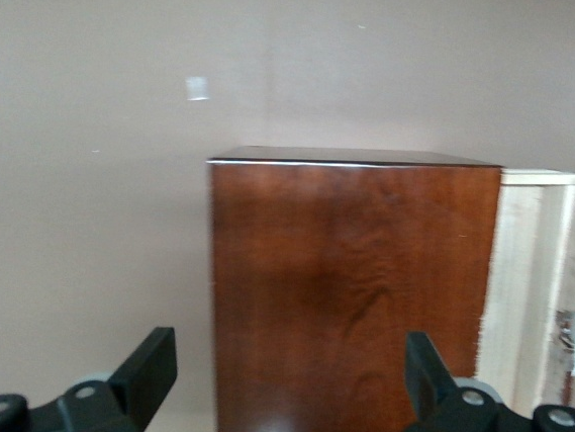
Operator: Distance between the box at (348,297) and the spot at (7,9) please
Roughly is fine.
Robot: Around 56 cm, point to point.
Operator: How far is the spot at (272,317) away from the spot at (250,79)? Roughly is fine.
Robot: I'd say 32 cm.
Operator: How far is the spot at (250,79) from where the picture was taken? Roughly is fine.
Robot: I'd estimate 52 cm.
